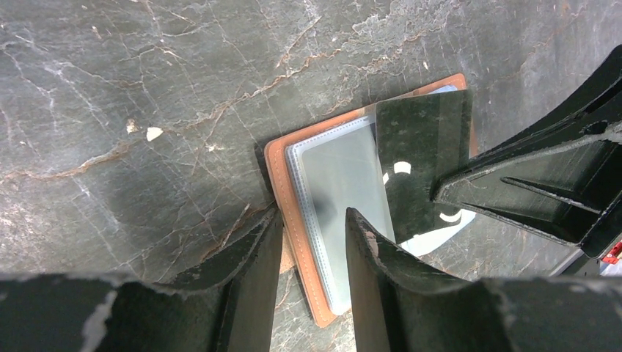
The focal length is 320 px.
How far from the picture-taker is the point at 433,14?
0.652 feet

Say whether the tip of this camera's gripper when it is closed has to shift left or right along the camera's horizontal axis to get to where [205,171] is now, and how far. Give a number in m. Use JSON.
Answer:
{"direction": "left", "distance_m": 0.044}

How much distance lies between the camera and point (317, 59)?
0.157 m

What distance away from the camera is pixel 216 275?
0.076 metres

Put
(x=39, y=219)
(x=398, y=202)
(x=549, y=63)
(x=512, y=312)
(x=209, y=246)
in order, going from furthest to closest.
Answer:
(x=549, y=63)
(x=398, y=202)
(x=209, y=246)
(x=39, y=219)
(x=512, y=312)

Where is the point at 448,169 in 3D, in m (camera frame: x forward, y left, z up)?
(0.183, -0.077, 0.005)

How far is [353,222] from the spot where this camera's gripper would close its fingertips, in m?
0.032

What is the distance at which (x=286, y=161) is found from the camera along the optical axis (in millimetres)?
148

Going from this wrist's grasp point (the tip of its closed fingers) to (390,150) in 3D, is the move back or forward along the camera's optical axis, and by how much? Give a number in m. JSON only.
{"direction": "forward", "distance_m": 0.023}

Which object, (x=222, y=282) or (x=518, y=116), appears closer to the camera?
(x=222, y=282)

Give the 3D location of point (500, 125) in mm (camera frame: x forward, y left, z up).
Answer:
(257, -150, 42)

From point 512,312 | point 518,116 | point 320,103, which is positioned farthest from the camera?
point 518,116

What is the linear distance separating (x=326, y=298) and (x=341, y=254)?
0.025m

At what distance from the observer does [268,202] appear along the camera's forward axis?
0.492ft

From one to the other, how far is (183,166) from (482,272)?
0.252 m

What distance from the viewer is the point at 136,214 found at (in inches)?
4.74

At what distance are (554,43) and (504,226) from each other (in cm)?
17.8

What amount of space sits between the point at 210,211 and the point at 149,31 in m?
0.073

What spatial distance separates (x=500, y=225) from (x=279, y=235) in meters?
0.225

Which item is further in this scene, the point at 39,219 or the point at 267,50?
the point at 267,50

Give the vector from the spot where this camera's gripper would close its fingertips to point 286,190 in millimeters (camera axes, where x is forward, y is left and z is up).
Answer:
(0, 12, 12)

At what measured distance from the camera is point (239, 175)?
14.1 centimetres

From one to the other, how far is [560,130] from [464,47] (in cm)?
9.0

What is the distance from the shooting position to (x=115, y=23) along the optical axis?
11.0cm

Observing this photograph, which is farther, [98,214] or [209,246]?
[209,246]

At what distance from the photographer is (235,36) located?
0.134m

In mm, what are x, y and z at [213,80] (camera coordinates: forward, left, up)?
(131, 43, 40)
